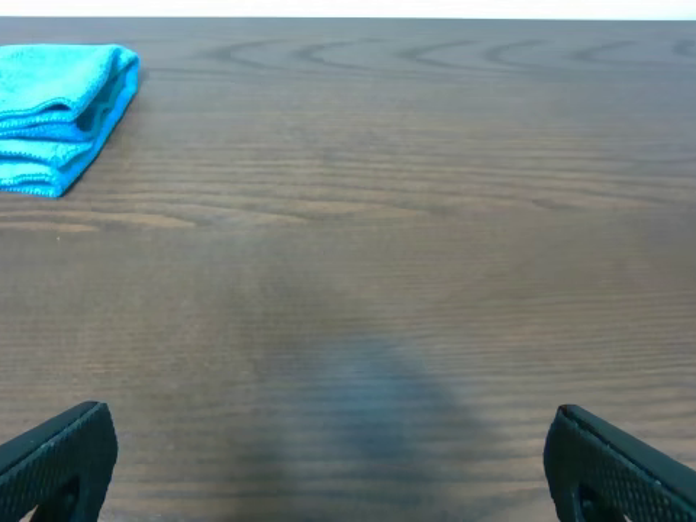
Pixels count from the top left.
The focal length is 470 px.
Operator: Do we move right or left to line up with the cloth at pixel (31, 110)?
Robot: Left.
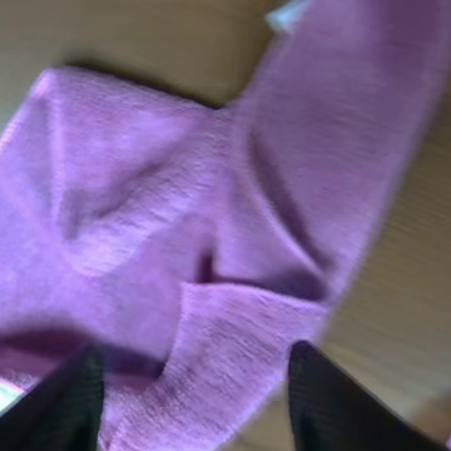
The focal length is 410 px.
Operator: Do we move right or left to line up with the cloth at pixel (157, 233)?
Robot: Left.
